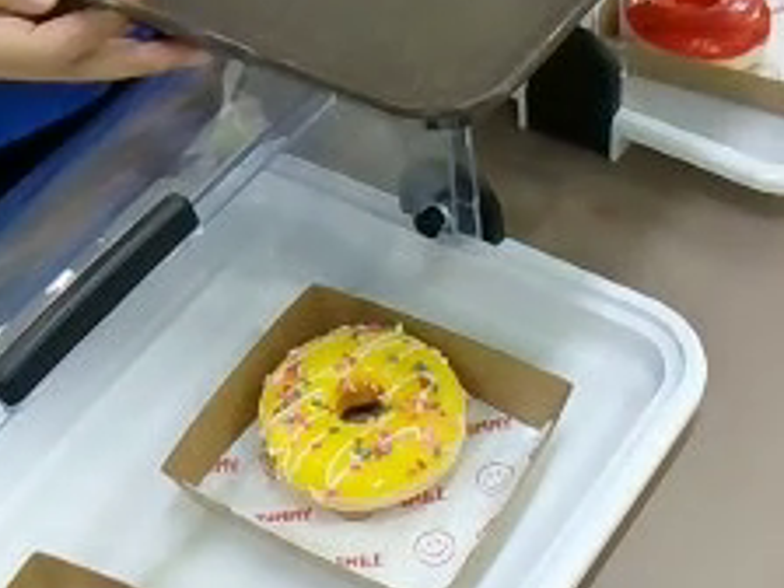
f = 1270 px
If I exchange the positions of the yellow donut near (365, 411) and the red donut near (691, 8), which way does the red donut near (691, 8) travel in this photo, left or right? Left.
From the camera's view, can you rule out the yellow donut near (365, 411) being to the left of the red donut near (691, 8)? No.
